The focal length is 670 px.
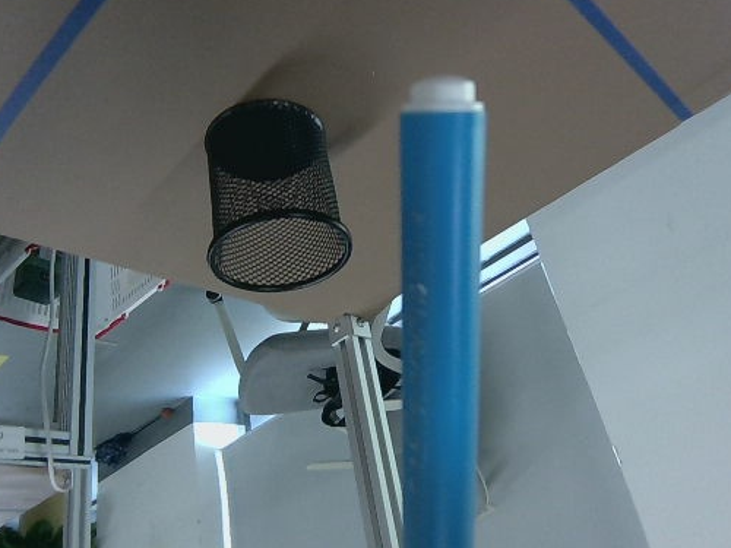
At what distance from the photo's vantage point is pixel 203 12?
37.4 centimetres

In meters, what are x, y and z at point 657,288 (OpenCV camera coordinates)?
(0.745, 0.037, 1.712)

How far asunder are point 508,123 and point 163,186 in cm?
25.9

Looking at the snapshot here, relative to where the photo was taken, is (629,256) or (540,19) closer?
(540,19)

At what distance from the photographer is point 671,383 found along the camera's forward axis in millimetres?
1641

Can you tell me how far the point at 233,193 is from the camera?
1.350ft

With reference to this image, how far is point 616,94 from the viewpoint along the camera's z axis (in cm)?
49.1

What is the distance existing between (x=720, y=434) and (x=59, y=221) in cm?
152.6

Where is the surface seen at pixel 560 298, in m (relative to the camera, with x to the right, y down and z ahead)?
(0.551, 0.070, 1.898)

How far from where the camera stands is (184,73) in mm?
408

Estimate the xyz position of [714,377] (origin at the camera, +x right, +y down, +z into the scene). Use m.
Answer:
(0.818, 0.244, 1.574)

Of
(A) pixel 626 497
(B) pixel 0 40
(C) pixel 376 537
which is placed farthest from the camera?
(A) pixel 626 497

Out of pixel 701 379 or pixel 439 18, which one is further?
pixel 701 379

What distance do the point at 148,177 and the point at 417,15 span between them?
220 millimetres

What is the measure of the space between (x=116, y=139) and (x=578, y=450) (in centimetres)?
172.7

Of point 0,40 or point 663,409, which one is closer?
point 0,40

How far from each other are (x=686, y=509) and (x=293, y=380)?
41.25 inches

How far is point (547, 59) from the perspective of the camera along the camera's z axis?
1.476 ft

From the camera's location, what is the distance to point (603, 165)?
56.4cm

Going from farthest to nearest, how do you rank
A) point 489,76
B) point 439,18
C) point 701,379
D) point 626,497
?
point 626,497
point 701,379
point 489,76
point 439,18

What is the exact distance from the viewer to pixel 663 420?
1638 mm

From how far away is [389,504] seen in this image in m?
0.621

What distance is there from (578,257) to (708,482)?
654 millimetres
